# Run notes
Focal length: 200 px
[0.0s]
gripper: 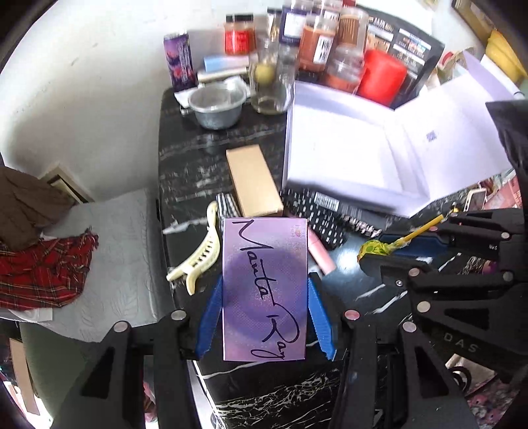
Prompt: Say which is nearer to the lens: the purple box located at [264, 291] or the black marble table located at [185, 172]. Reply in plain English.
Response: Between the purple box located at [264, 291] and the black marble table located at [185, 172], the one closer to the camera is the purple box.

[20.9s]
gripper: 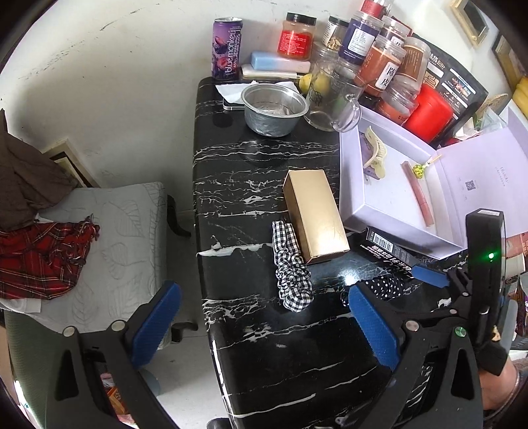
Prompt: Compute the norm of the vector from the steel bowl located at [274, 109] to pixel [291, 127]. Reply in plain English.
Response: The Euclidean distance from the steel bowl located at [274, 109] to pixel [291, 127] measures 6.8cm.

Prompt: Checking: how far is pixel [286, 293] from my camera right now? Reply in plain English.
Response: The range from the camera to pixel [286, 293] is 17.7cm.

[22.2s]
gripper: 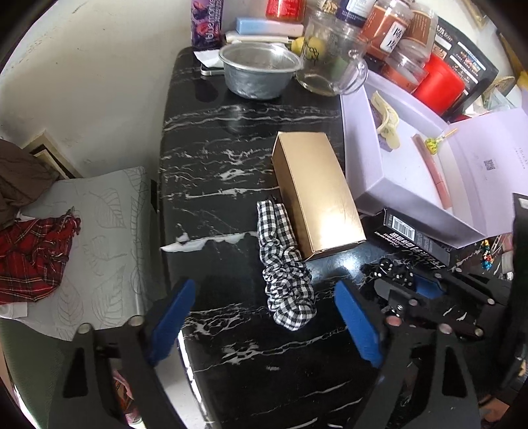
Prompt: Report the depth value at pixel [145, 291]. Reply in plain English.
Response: Looking through the camera, pixel [145, 291] is about 39.3cm away.

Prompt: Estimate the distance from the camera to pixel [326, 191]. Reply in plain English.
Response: The distance between the lens and pixel [326, 191] is 14.0cm.

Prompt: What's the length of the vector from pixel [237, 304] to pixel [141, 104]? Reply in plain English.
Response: In the real scene, pixel [237, 304] and pixel [141, 104] are separated by 50.1cm, point to point.

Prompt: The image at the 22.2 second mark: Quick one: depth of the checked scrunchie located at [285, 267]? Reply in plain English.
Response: Along the camera's viewing axis, the checked scrunchie located at [285, 267] is 13.6cm out.

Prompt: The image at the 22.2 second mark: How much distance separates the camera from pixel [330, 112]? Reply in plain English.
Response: Pixel [330, 112] sits 22.9cm from the camera.

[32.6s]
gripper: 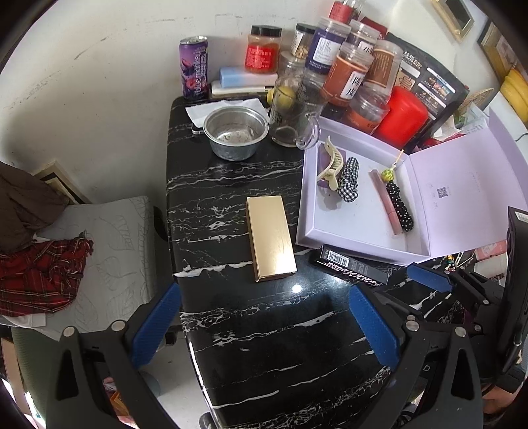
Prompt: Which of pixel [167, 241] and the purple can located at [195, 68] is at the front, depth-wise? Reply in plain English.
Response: Pixel [167, 241] and the purple can located at [195, 68] differ in depth, and the closer of them is the purple can located at [195, 68].

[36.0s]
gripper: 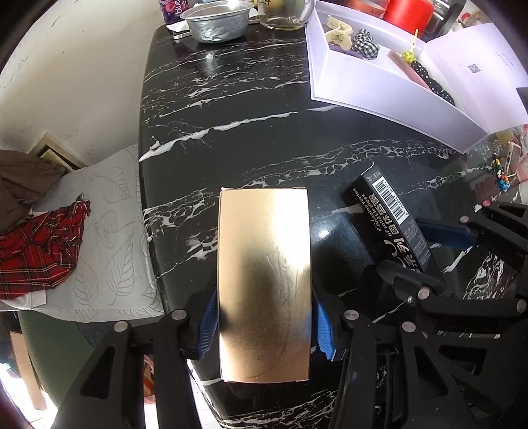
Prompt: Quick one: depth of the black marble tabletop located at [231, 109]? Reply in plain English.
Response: The depth at the black marble tabletop located at [231, 109] is 15.6cm.

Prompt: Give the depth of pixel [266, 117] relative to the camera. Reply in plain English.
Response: In camera coordinates, pixel [266, 117] has a depth of 15.4cm.

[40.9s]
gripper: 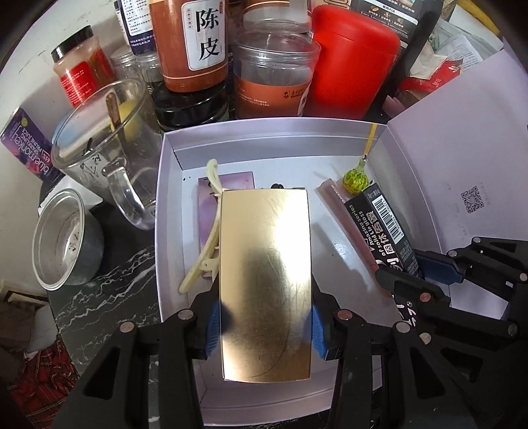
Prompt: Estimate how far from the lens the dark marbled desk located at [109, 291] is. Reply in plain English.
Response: In camera coordinates, the dark marbled desk located at [109, 291] has a depth of 15.0cm.

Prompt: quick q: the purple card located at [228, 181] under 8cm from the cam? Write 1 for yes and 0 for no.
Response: 0

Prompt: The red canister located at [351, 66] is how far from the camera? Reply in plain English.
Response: The red canister located at [351, 66] appears at a camera distance of 14.1cm.

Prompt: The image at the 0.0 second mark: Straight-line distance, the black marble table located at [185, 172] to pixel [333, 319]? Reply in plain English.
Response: The estimated distance from pixel [333, 319] to the black marble table located at [185, 172] is 27.4cm.

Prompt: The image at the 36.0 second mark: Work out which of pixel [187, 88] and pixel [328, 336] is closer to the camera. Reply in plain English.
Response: Looking at pixel [187, 88] and pixel [328, 336], the camera sits closer to pixel [328, 336].

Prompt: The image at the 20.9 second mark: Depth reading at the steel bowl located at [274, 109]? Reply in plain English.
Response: By my estimate, the steel bowl located at [274, 109] is 30.1cm from the camera.

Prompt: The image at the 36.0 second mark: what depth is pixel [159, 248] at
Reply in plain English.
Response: Pixel [159, 248] sits 13.0cm from the camera.

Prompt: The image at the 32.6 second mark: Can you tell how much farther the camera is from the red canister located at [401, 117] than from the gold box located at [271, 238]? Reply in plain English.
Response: The red canister located at [401, 117] is more remote from the camera than the gold box located at [271, 238] by 6.3cm.

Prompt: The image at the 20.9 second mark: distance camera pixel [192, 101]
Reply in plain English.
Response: The camera sees pixel [192, 101] at a depth of 41.3cm.

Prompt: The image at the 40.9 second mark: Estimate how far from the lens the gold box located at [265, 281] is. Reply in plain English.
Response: Along the camera's viewing axis, the gold box located at [265, 281] is 9.1cm out.

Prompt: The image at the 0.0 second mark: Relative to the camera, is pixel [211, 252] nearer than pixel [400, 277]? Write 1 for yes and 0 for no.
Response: 0

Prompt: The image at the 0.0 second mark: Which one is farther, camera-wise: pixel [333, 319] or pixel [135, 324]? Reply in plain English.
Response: From the camera's viewpoint, the farther of pixel [333, 319] and pixel [135, 324] is pixel [135, 324].

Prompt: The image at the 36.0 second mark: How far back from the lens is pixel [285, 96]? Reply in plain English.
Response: The camera's distance to pixel [285, 96] comes out to 16.0cm.

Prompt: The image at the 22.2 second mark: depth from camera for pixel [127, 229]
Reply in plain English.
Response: Pixel [127, 229] is at a depth of 41.1cm.

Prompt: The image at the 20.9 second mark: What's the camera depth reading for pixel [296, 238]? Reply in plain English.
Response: Looking through the camera, pixel [296, 238] is about 20.5cm away.

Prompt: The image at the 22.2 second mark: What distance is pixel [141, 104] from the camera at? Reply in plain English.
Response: The distance between the lens and pixel [141, 104] is 36.6cm.

